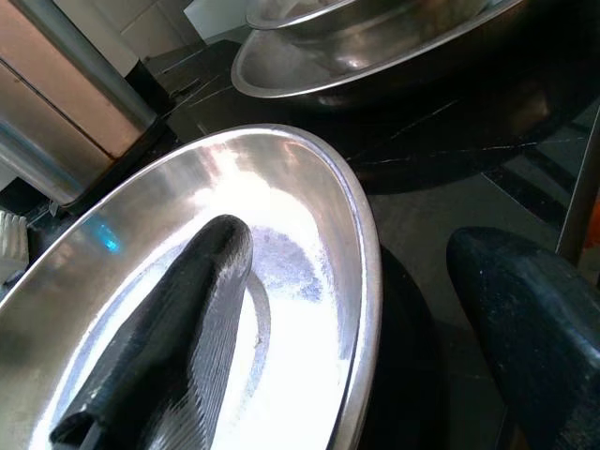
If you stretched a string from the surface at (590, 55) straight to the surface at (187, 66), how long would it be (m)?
0.362 m
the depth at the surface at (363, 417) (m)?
0.064 m
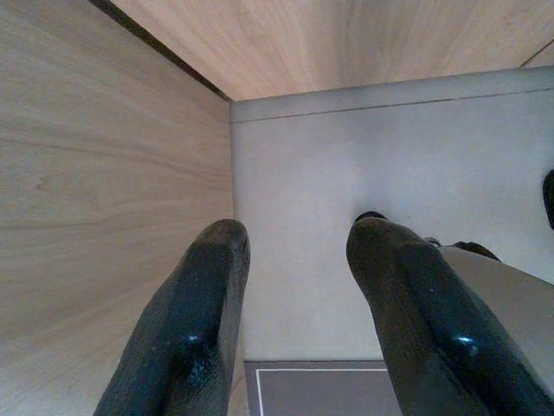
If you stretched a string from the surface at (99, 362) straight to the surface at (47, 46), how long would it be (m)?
0.275 m
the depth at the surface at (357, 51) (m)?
0.480 m
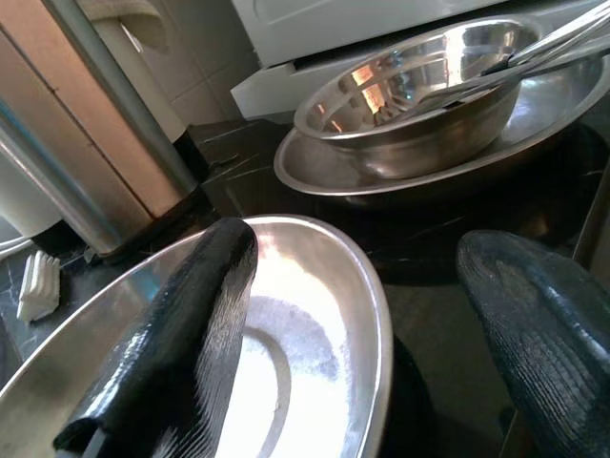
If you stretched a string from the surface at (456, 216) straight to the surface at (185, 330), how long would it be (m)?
0.159 m
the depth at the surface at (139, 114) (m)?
0.304 m
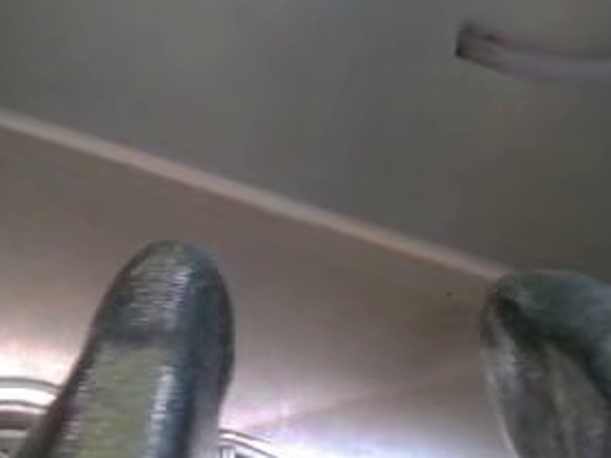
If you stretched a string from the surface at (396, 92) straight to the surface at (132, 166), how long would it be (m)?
0.151 m
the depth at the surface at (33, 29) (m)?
0.439 m
